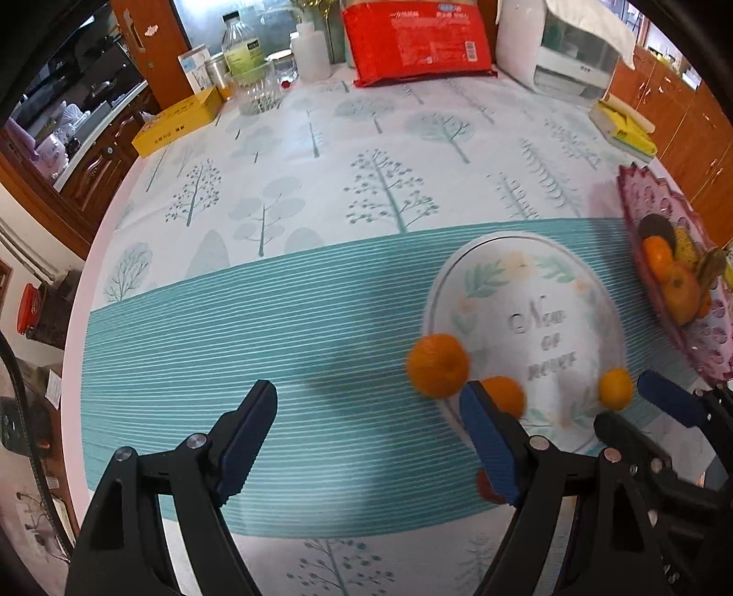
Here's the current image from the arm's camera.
Depth of the spot at pixel [562, 236] from the viewer?
Options: 36.0 cm | 14.0 cm | 22.5 cm

22.5 cm

Camera distance of the spot at pixel [481, 144]?
Options: 28.1 cm | 13.2 cm | 2.9 cm | 6.2 cm

28.1 cm

camera to the spot at pixel [242, 326] distance pls
Options: 50.7 cm | 21.4 cm | 32.9 cm | 13.9 cm

21.4 cm

For this image, determine the depth of the spot at pixel [340, 355].
Options: 185.5 cm | 41.9 cm | 19.9 cm | 88.2 cm

19.9 cm

quick q: the spot at pixel [267, 360] farther from cam than the spot at pixel [469, 466]?
Options: No | Yes

Yes

Given 9 cm, is the spot at pixel [503, 381] nearer the camera than that?
Options: No | Yes

No

What distance separates the spot at pixel [503, 381] from the spot at pixel [562, 236]?
Options: 9.7 cm | 17.7 cm

17.7 cm

